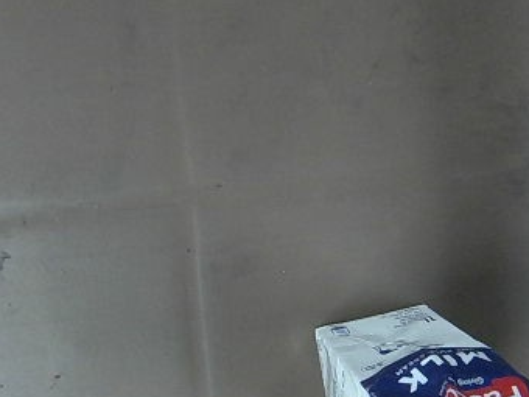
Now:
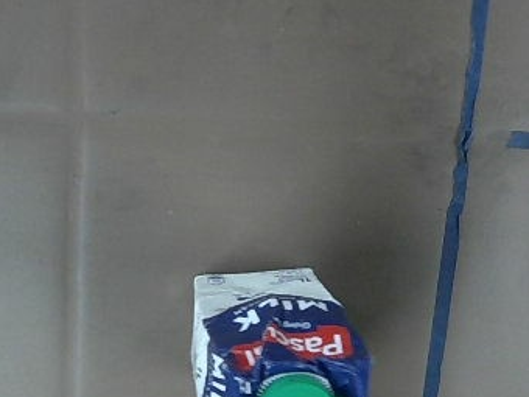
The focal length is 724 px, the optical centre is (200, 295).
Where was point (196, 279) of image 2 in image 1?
[318, 331]
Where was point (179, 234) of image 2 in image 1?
[295, 290]
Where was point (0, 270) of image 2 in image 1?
[128, 350]
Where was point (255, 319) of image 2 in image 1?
[423, 379]
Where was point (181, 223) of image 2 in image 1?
[295, 280]
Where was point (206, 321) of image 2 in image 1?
[366, 383]
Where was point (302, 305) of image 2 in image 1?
[465, 358]
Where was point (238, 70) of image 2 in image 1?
[334, 128]
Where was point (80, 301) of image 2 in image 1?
[207, 368]
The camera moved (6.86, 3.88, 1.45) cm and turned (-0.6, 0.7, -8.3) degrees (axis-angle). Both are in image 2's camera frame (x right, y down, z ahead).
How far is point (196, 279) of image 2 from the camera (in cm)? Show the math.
In image 1: (318, 331)
Lens distortion: small
Without the rotation = (318, 331) rotated by (0.6, -0.7, 8.3) degrees = (303, 339)
Shift in x = 303 − 196 = 107 px
Pixels from centre = 303 − 200 = 103 px
Depth = (focal length × move right − pixels from centre × move ahead) / shift = (724 × 6.86 − 103 × 1.45) / 107 = (4966.64 − 149.35) / 107 = 4817.29 / 107 = 45.0 cm
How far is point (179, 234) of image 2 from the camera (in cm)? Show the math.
In image 1: (295, 290)
Lens distortion: small
Without the rotation = (295, 290) rotated by (0.6, -0.7, 8.3) degrees = (286, 296)
Shift in x = 286 − 179 = 107 px
Pixels from centre = 286 − 200 = 86 px
Depth = (focal length × move right − pixels from centre × move ahead) / shift = (724 × 6.86 − 86 × 1.45) / 107 = (4966.64 − 124.7) / 107 = 4841.94 / 107 = 45.3 cm
